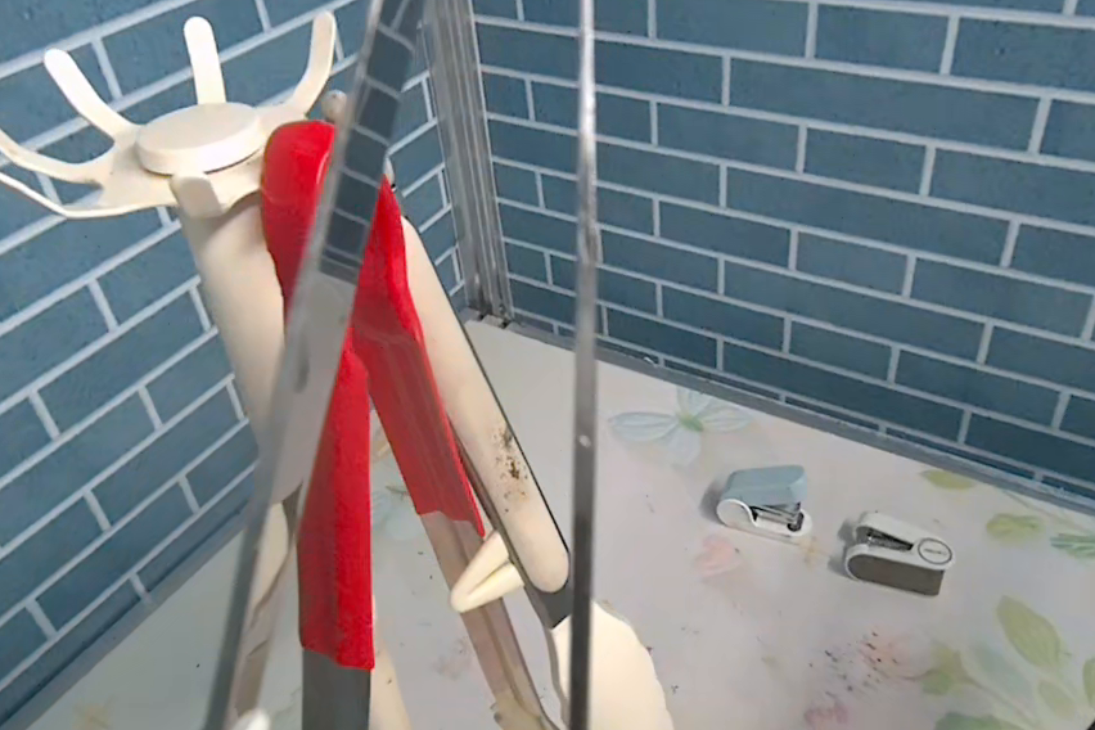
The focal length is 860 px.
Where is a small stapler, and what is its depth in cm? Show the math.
Position in the image: (897, 555)
Edge pixels: (847, 541), (949, 566)
Size in pixels = sqrt((949 - 847)^2 + (566 - 541)^2) = 105 px
Real size: about 6.6 cm
Depth = focal length * real size / size in pixels = 860 * 6.6 / 105 = 54.1 cm
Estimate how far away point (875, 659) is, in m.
0.543
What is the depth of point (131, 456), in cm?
61.2
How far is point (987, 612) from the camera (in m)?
0.563
